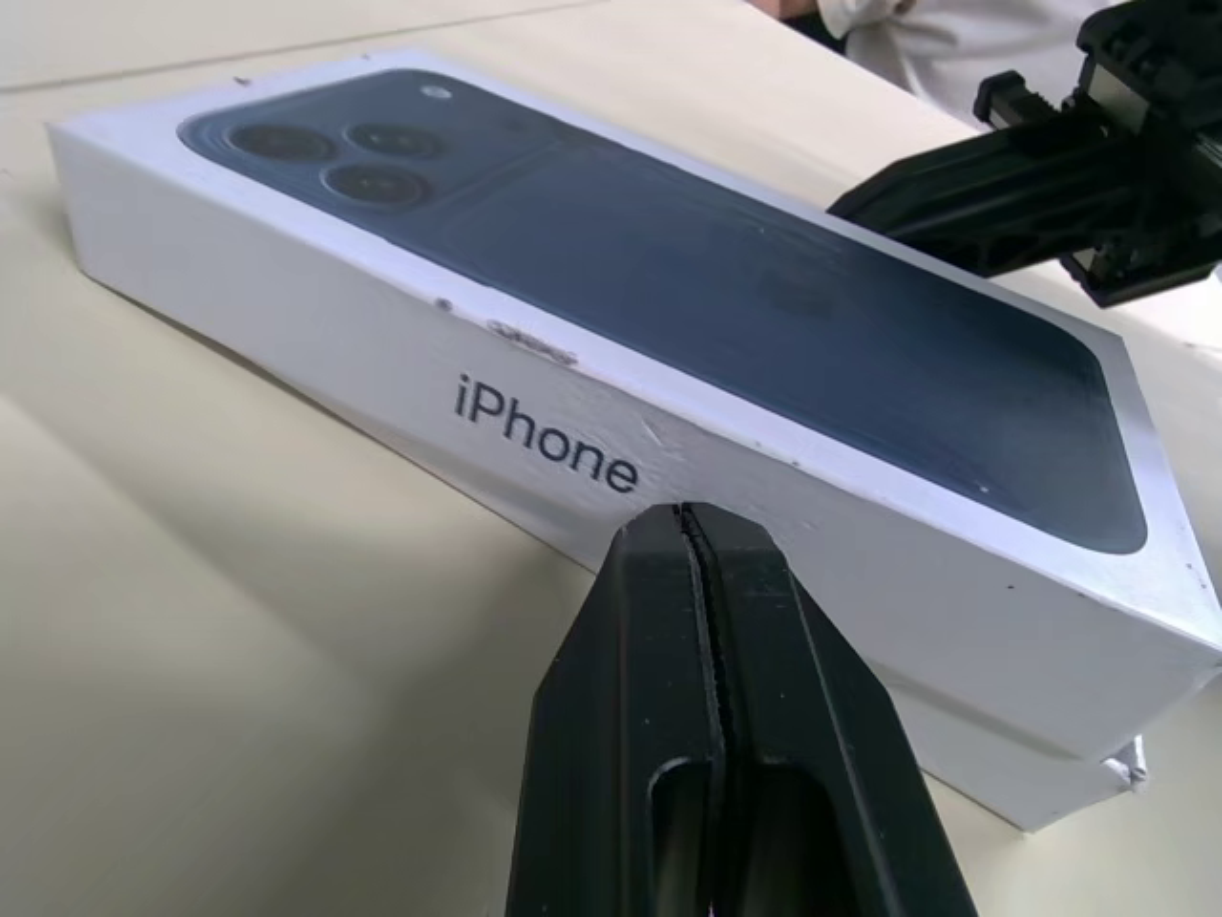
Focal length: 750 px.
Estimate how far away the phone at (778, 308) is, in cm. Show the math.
Physical span ≈ 16.1 cm
Opposite edges: (291, 94), (1126, 462)
Span in pixels = √((1126 - 291)² + (462 - 94)²) = 912 px
Distance from the camera = focal length × physical span / span in pixels = 750 × 16.1 / 912 = 13.2 cm
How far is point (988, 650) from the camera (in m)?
0.10
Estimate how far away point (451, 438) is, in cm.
11.5
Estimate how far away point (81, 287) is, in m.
0.13
